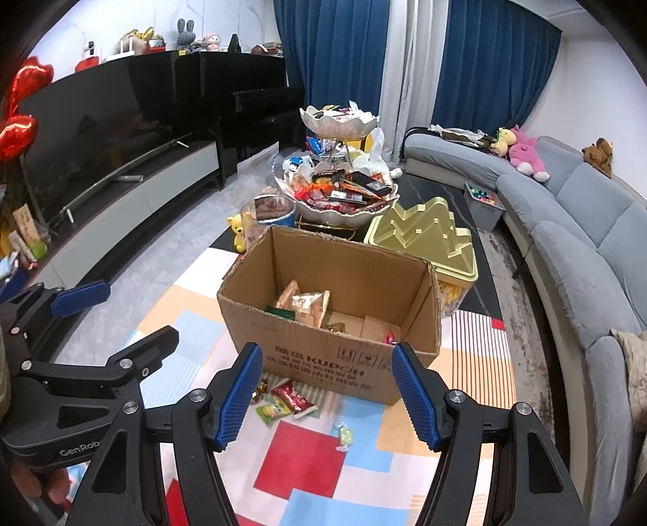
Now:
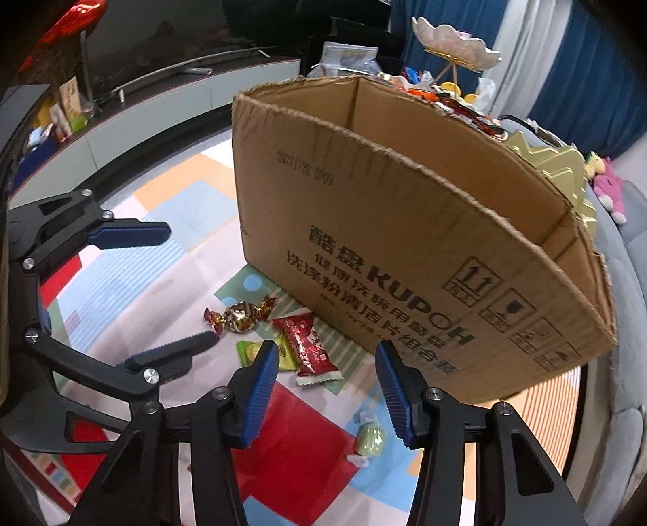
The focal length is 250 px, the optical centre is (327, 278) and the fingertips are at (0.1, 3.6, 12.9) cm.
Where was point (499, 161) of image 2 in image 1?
[370, 256]
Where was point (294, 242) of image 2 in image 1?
[269, 352]
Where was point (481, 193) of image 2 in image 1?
[365, 279]
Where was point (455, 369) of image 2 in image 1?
[370, 386]
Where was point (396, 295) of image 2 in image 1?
[322, 364]
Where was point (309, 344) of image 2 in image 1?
[293, 397]
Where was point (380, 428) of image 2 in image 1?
[348, 428]
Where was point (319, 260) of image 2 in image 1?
[283, 357]
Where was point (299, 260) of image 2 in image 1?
[274, 358]
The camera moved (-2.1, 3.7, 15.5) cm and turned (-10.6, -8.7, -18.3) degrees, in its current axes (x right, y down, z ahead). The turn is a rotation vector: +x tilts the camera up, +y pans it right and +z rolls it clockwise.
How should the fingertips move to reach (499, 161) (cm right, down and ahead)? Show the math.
Match in image 1: (370, 256)
Lens distortion: too large to triangulate
Estimated depth ≈ 15.2 cm
Right of the camera ≈ 14.1 cm
Down from the camera ≈ -9.6 cm
From the fingertips = (right, down, depth) − fingertips = (14.1, -9.6, 15.2) − (0.1, 3.6, 12.9) = (14.0, -13.2, 2.3) cm
Would closing now pinch that exact spot? no
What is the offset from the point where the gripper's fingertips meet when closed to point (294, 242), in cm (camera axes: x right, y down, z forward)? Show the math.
Match in image 1: (269, 352)
Lens distortion: too large to triangulate
Estimated depth ≈ 14.8 cm
Right of the camera = (x − centre x) × depth ÷ focal length = (294 − 327) × 14.8 ÷ 250 = -2.0 cm
Down from the camera = (y − centre y) × depth ÷ focal length = (242 − 278) × 14.8 ÷ 250 = -2.1 cm
From the fingertips = (right, down, depth) − fingertips = (-2.0, -2.1, 14.8) − (0.1, 3.6, 12.9) = (-2.1, -5.7, 1.9) cm
Would closing now pinch that exact spot? no
